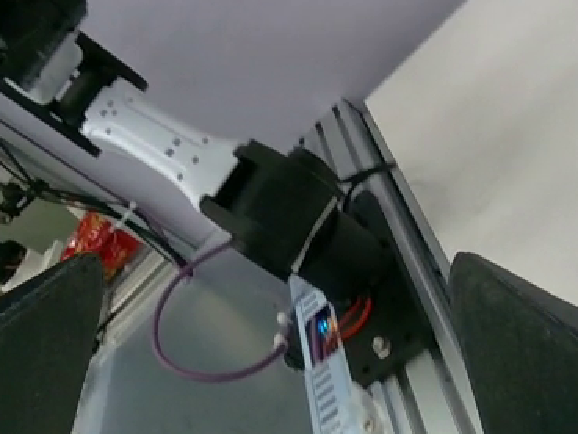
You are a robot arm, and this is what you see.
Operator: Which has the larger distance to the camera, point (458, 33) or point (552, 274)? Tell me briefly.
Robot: The farther one is point (458, 33).
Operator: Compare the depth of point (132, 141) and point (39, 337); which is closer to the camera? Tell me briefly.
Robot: Point (39, 337), it seems.
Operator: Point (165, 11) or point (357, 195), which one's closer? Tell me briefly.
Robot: Point (357, 195) is in front.
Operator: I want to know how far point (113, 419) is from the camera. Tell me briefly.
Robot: It's 29 in away.
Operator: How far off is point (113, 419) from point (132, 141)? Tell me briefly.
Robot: Around 17 in.
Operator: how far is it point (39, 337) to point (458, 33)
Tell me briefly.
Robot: 24 in or so.
